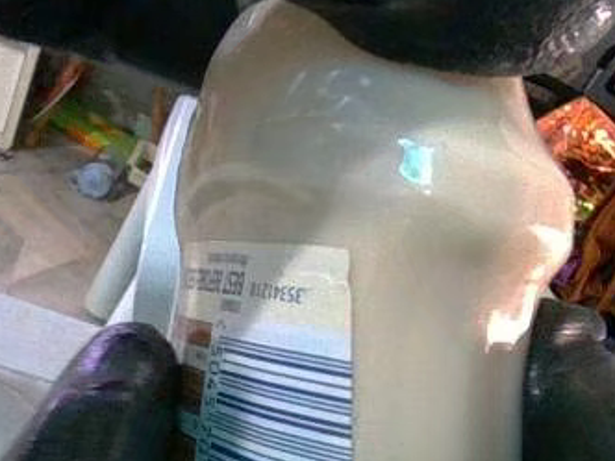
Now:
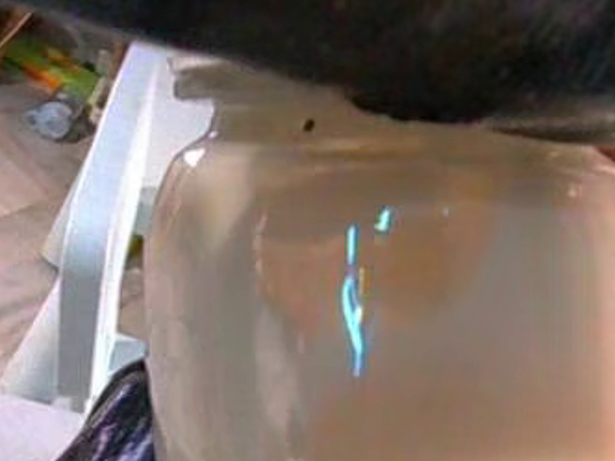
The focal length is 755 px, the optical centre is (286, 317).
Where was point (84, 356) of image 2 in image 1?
hidden
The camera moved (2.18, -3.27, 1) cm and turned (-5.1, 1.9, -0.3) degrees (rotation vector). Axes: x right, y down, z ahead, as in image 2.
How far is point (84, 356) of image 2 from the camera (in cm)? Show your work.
Same point in image 1: hidden, so can't triangulate
Depth by eye ≈ 52.9 cm
